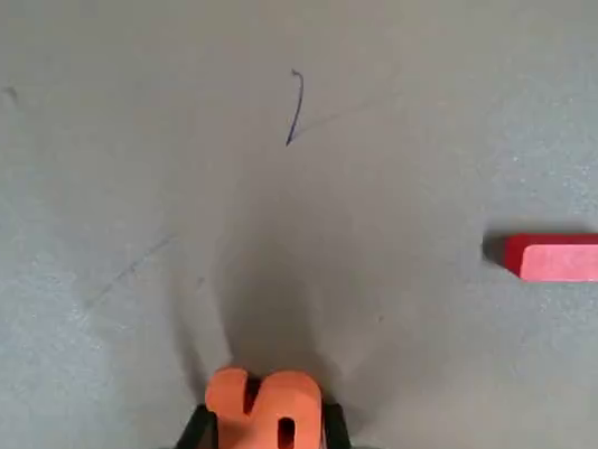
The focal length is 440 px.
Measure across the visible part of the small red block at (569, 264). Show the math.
True size: about 1.5 cm
Endpoints: (569, 234), (569, 281)
Size in pixels = 281 - 234 = 47 px
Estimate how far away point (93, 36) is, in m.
0.124
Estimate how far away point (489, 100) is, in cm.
12.5
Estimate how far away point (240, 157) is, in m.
0.133
